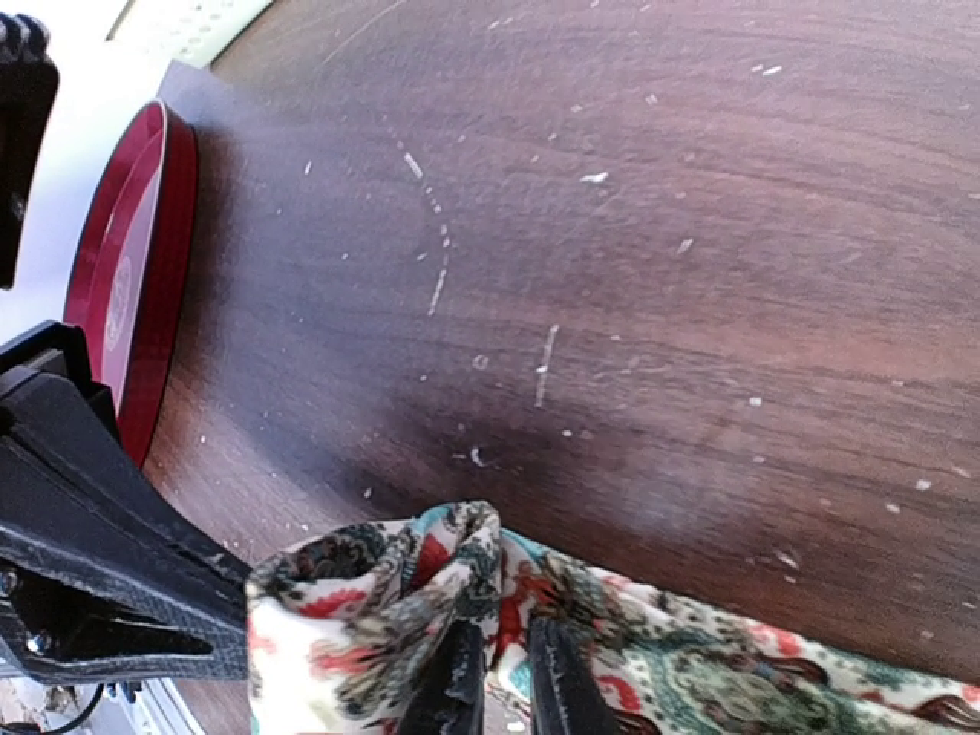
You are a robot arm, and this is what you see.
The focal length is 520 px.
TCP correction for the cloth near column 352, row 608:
Left 2.2 cm, up 2.7 cm.
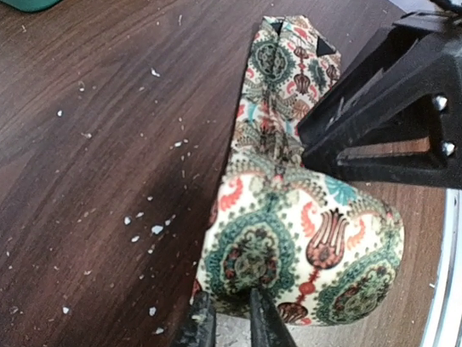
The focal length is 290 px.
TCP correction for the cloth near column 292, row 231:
Right 1.6 cm, up 3.5 cm.
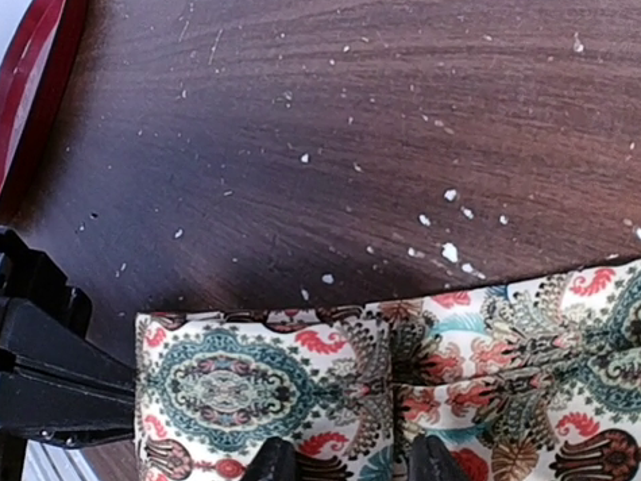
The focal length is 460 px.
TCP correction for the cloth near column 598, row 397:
Right 5.1 cm, up 2.0 cm.
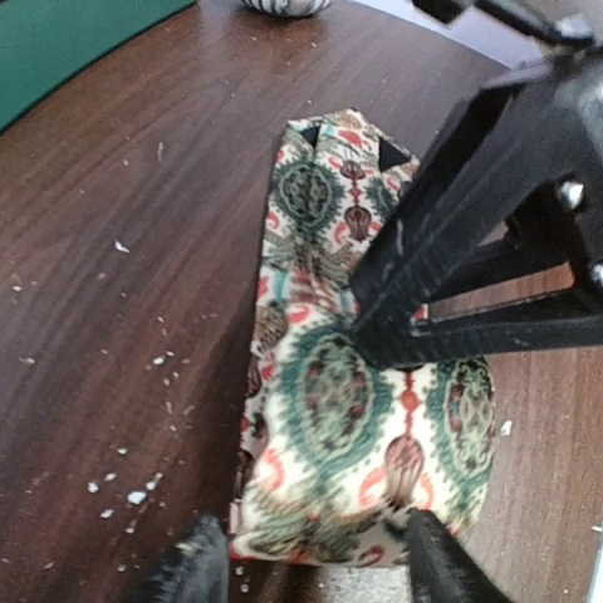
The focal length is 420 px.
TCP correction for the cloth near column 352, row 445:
Right 0.9 cm, up 1.7 cm.
